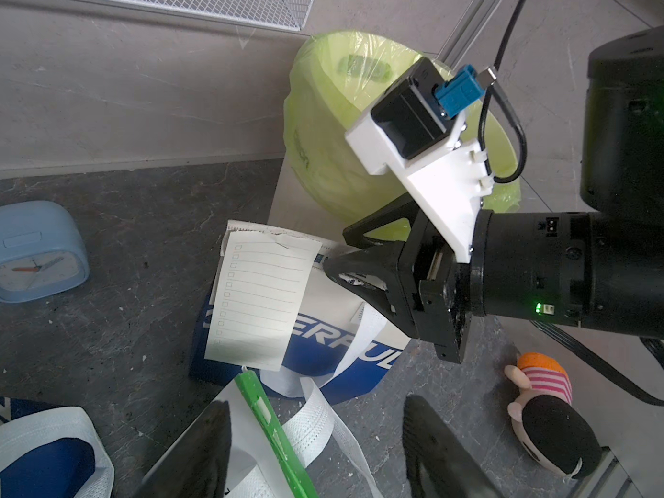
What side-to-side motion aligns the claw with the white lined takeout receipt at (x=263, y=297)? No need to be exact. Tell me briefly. That's 4 cm left.
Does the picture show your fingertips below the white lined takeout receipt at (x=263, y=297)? Yes.
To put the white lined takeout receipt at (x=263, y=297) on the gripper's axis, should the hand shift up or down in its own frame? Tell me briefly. Shift down.
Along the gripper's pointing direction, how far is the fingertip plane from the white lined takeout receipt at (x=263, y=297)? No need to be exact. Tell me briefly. 16 cm forward.
